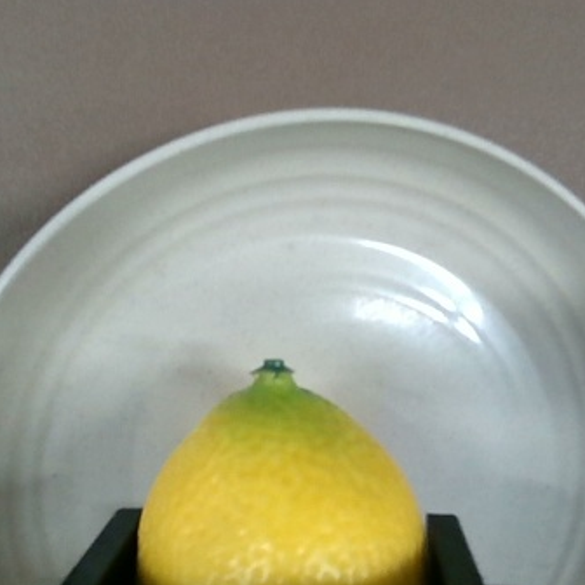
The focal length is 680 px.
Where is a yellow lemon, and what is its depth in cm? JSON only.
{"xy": [282, 554], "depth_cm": 11.8}
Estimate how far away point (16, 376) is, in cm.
16.0
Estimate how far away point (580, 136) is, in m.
0.199
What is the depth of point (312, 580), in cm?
11.7
